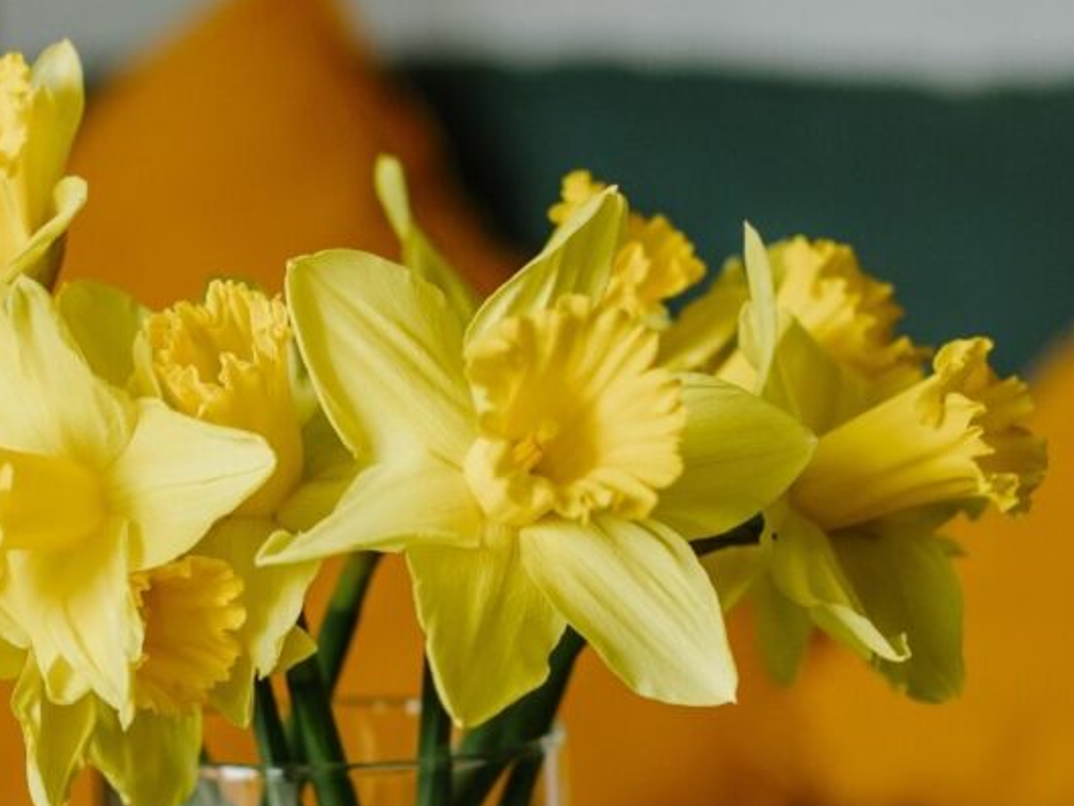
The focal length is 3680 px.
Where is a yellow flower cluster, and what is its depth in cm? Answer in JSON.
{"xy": [297, 449], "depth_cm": 67.3}
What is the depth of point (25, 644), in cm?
64.7
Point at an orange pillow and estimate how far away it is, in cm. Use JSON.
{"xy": [159, 236], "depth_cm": 151.7}
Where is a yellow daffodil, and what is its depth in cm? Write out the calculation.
Location: (534, 463)
Opposite edges: (305, 256), (733, 668)
Size in pixels = sqrt((733 - 305)^2 + (668 - 256)^2) = 594 px
True size: about 10.4 cm
Distance from the camera = focal length * true size / size in pixels = 3680 * 10.4 / 594 = 64.4 cm
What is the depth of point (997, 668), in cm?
133.2
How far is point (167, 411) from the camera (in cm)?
65.1
